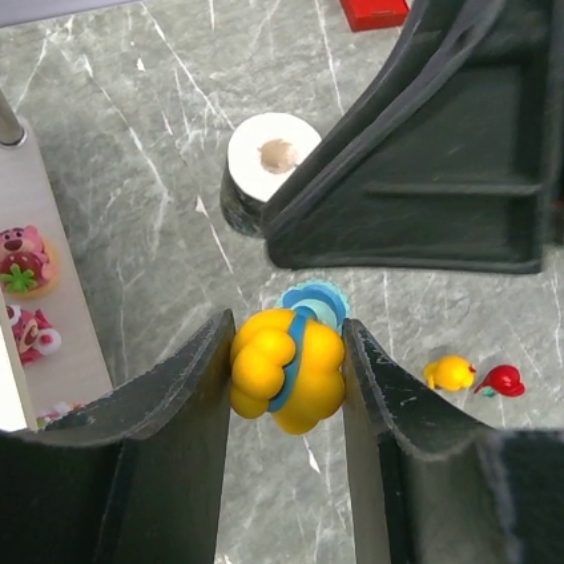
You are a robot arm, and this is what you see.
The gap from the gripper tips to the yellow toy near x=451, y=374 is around 43.2 cm.
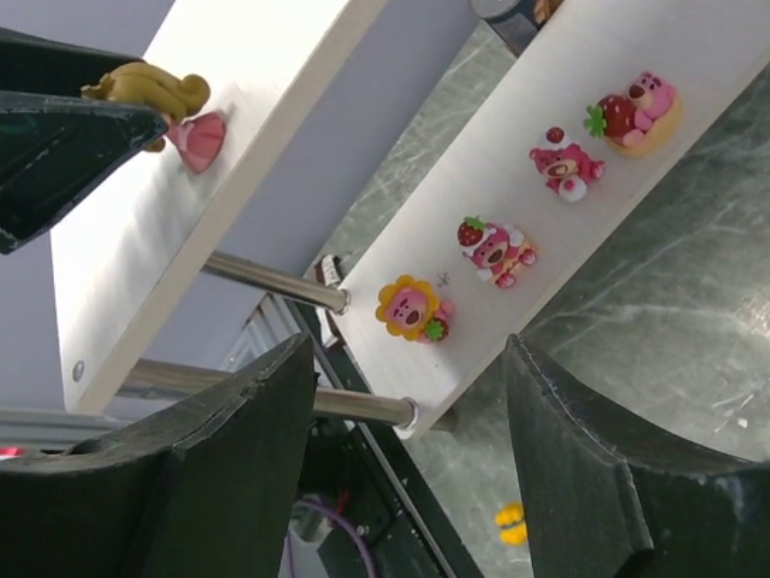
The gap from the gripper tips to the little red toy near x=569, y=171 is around 32.9 cm.
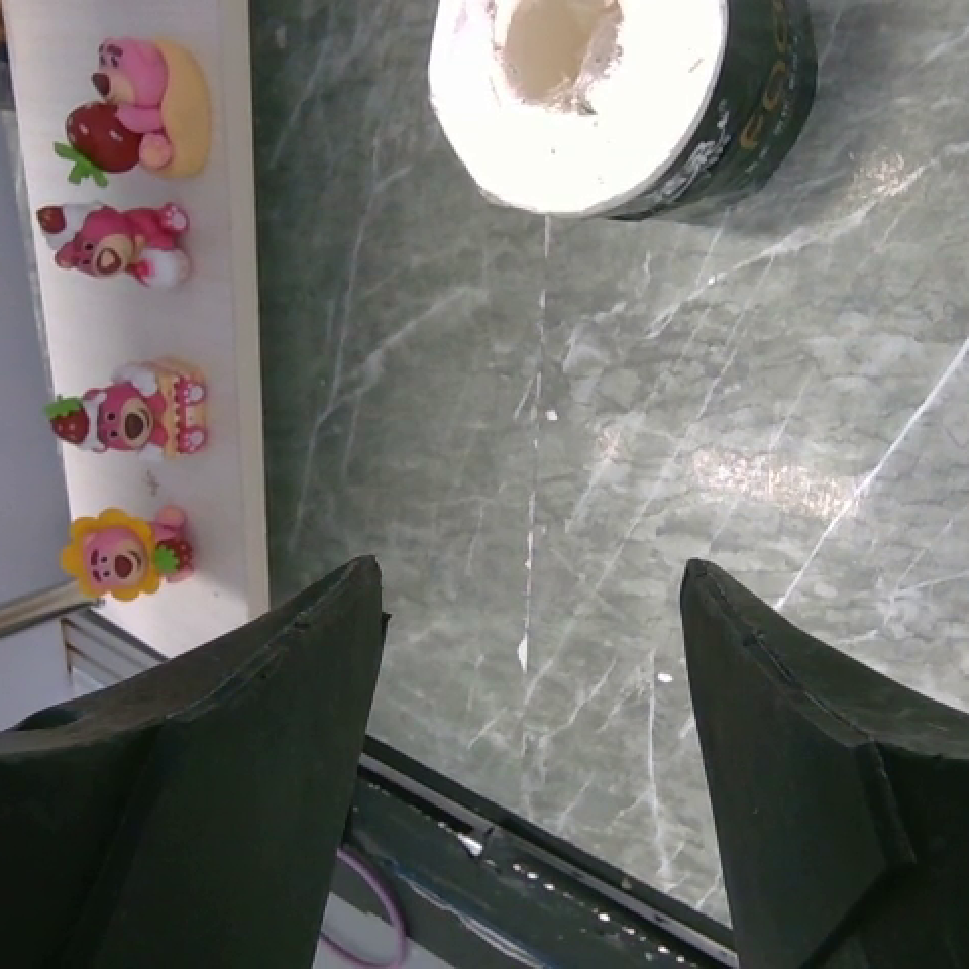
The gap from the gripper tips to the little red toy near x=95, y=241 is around 34.4 cm.
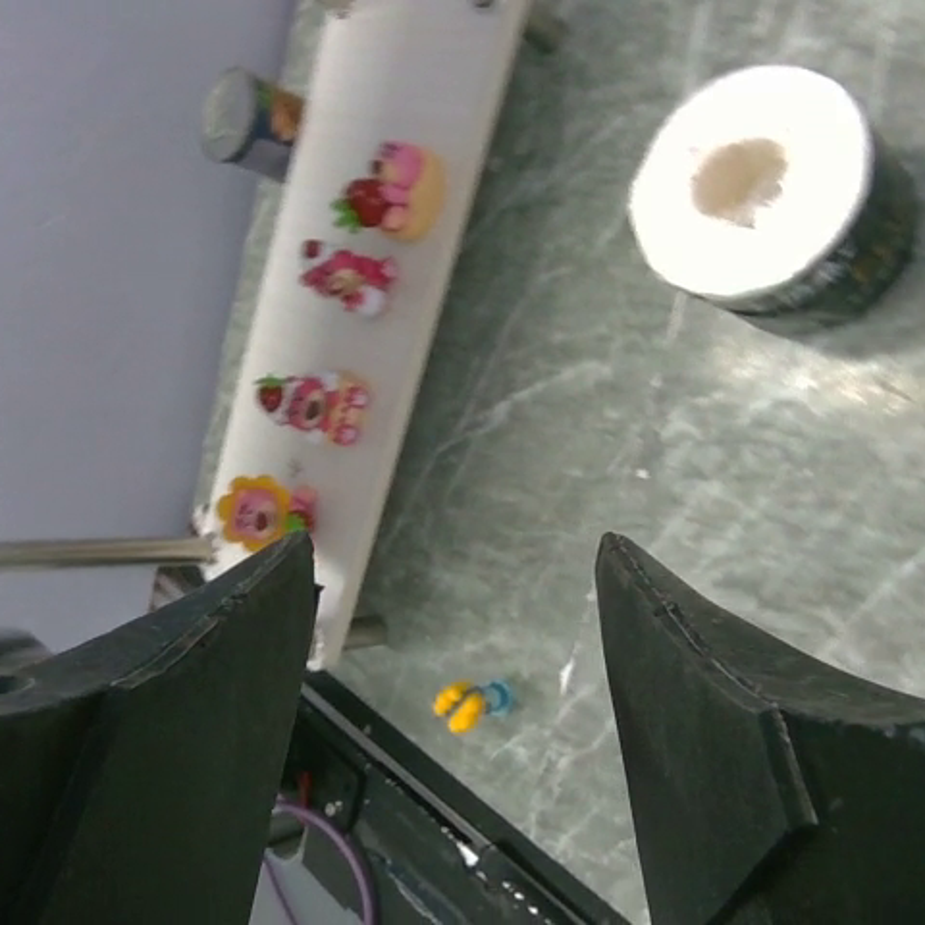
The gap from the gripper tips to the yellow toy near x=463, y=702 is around 36.7 cm.
